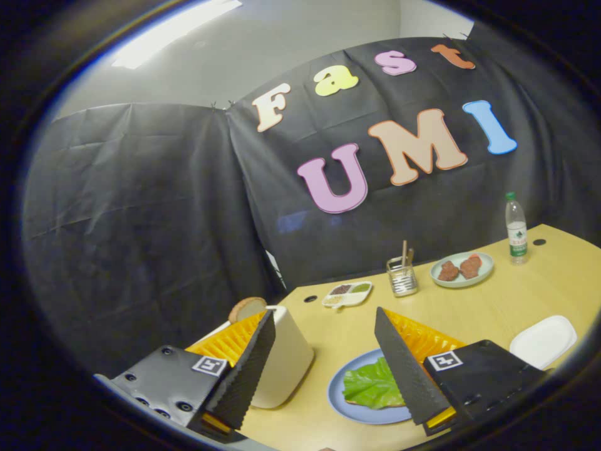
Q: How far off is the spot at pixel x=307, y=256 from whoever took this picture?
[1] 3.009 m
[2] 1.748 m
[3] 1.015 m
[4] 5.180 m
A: 3
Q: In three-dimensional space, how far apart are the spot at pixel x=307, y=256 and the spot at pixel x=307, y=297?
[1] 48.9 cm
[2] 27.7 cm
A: 2
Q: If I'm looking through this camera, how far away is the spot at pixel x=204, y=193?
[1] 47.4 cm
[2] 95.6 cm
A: 2
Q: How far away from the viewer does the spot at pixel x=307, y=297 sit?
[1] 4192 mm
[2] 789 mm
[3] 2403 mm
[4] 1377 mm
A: 2
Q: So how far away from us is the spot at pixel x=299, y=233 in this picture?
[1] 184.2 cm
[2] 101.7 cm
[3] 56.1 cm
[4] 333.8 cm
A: 2
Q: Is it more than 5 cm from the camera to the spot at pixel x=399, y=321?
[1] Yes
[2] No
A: 1
